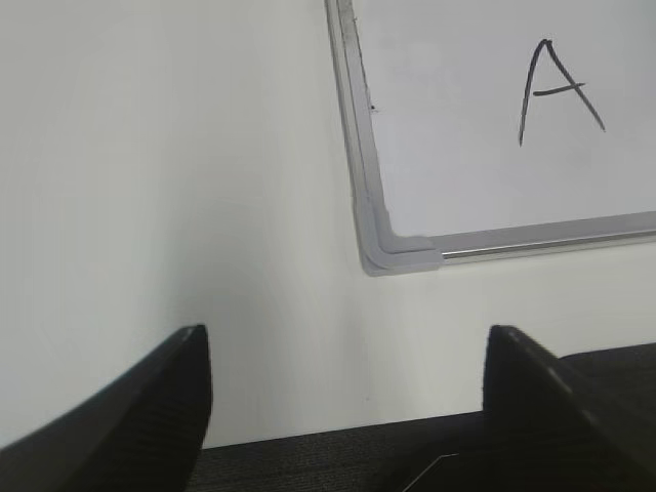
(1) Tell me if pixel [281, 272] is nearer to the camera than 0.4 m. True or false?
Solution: True
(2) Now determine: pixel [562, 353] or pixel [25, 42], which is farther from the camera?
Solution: Pixel [25, 42]
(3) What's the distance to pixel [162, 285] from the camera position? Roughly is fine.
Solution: 0.32 m
